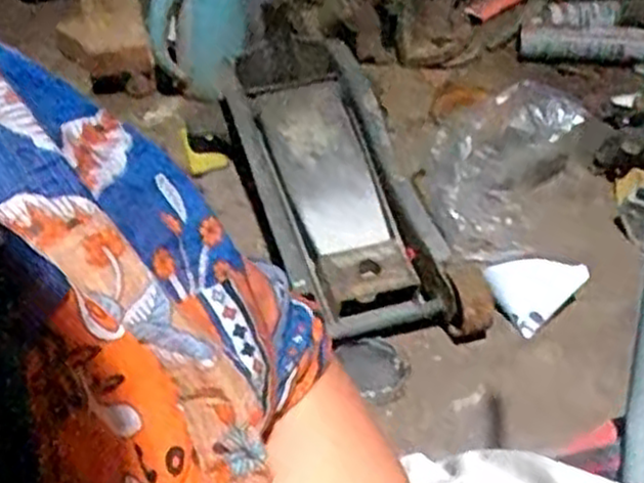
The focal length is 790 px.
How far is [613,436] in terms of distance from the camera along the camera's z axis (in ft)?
1.62

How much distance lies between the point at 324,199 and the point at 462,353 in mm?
288

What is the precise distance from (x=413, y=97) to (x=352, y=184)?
394 millimetres

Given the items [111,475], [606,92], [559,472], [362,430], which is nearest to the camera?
[111,475]

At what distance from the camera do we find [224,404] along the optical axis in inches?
10.31

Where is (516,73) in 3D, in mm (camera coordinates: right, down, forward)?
(348, -302, 1446)

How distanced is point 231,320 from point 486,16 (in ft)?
4.65

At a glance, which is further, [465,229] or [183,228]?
[465,229]

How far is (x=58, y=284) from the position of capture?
22.4 cm

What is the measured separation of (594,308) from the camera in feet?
3.56

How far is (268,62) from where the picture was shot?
4.185 feet

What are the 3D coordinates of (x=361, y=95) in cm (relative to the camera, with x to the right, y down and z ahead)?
(6.0, -21.9, 119.6)

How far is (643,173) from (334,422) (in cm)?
101.3

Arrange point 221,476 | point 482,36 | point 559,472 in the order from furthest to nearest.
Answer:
point 482,36
point 559,472
point 221,476

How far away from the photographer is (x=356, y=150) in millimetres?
1153

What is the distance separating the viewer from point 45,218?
0.23 meters

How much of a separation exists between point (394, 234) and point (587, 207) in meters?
0.34

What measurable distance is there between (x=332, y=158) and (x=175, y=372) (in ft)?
2.99

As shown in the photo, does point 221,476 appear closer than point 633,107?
Yes

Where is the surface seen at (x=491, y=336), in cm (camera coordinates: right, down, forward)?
(22.1, 12.3, 104.8)

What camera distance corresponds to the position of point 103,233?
236 millimetres

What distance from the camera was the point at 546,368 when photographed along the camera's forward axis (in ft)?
3.29

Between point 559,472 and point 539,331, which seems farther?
point 539,331
